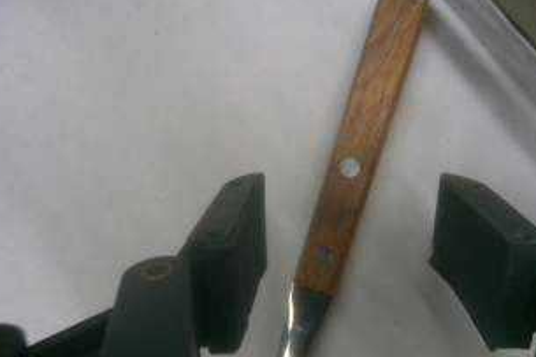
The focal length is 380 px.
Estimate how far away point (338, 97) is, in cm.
13.0
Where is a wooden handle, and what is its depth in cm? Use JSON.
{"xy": [403, 4], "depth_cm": 12.1}
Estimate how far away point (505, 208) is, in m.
0.079
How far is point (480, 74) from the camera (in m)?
0.125
